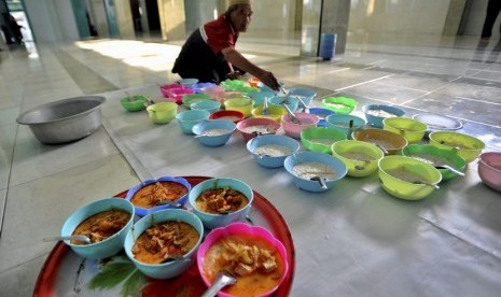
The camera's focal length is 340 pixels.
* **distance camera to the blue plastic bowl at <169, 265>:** 59.2 centimetres
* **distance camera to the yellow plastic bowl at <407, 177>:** 85.7 centimetres
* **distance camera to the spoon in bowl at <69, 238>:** 63.9 centimetres
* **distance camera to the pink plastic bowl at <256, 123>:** 116.6 centimetres
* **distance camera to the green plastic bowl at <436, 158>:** 93.2 centimetres
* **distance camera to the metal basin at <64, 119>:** 110.8 centimetres
